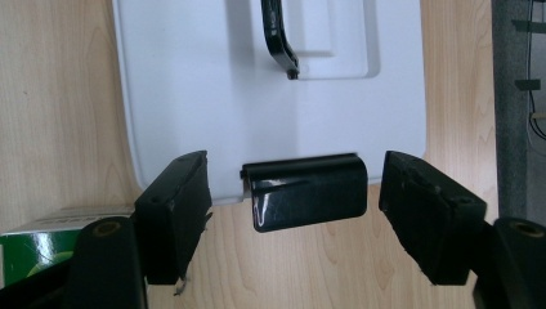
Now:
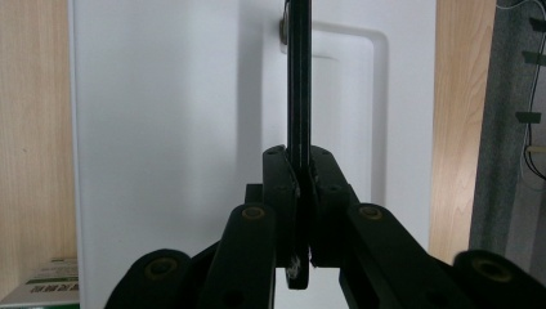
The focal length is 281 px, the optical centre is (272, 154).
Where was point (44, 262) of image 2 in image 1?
[53, 213]
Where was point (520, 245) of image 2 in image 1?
[541, 215]
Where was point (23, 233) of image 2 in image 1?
[29, 182]
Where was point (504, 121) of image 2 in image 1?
[504, 90]
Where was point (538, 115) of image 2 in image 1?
[538, 81]
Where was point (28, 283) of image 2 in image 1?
[38, 221]
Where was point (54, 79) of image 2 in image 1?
[51, 16]
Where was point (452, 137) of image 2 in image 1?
[463, 62]
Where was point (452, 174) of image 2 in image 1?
[469, 101]
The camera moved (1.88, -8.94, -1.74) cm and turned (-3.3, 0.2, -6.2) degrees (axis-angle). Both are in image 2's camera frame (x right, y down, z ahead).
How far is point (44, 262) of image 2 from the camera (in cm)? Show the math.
Match in image 1: (53, 213)
Lens distortion: small
Corrected for the turn = (53, 213) rotated by (3.3, -0.2, 6.2) degrees = (49, 173)
Parallax in y = 173 - 262 = -89 px
Pixels from centre = 173 - 154 = 19 px
Depth = (focal length × move down - pixels from centre × move ahead) / parallax = (281 × (-8.94) - 19 × (-1.74)) / (-89) = (-2512.14 - (-33.06)) / (-89) = -2479.08 / (-89) = 27.9 cm
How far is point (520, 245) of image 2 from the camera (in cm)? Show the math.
Match in image 1: (541, 215)
Lens distortion: small
Corrected for the turn = (541, 215) rotated by (3.3, -0.2, 6.2) degrees = (528, 226)
Parallax in y = 226 - 245 = -19 px
Pixels from centre = 226 - 154 = 72 px
Depth = (focal length × move down - pixels from centre × move ahead) / parallax = (281 × (-8.94) - 72 × (-1.74)) / (-19) = (-2512.14 - (-125.28)) / (-19) = -2386.86 / (-19) = 125.6 cm
